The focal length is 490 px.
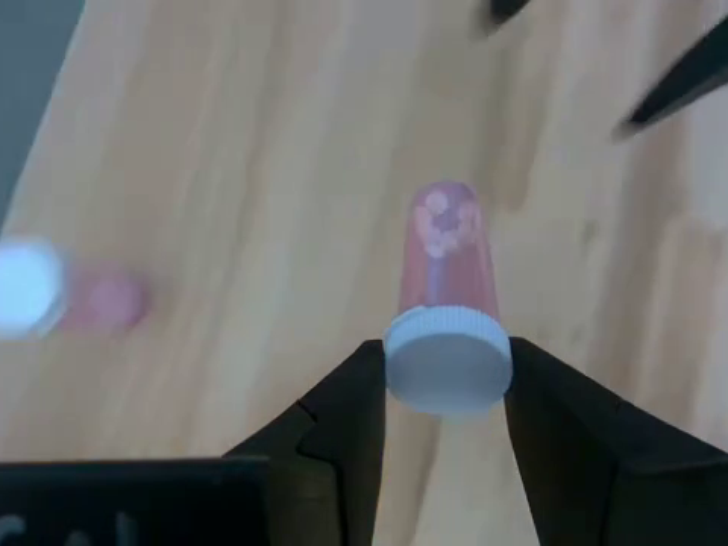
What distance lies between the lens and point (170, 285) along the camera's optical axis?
210 mm

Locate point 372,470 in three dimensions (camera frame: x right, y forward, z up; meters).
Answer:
(0.002, 0.084, -0.034)

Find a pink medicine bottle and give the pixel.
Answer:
(446,288)

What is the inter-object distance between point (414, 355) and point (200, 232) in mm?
147

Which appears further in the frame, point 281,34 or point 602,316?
point 602,316

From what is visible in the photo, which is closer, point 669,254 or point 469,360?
point 469,360

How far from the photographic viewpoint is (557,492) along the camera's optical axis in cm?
7.4

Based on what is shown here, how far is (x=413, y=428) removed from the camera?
0.340 m

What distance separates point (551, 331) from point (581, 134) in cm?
15.2

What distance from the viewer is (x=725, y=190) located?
354mm

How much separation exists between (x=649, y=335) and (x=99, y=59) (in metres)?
0.373

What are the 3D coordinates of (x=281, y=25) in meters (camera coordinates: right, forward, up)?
(-0.037, 0.226, 0.112)

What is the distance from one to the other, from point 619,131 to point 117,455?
38.2cm

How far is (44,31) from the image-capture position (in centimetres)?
125.2

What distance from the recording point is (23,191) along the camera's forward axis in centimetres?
21.7

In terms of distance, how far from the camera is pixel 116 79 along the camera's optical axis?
0.733 feet

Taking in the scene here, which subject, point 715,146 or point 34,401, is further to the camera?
point 715,146

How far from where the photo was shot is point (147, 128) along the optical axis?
220 millimetres
